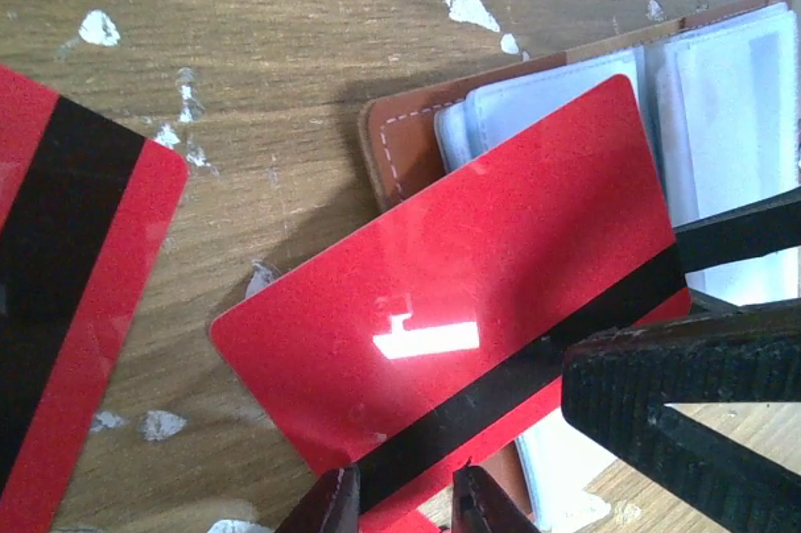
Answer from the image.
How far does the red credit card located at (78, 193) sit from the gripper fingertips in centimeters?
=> 7.2
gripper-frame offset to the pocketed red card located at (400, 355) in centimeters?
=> 0.1 to the left, 2.6 up, 0.9 forward
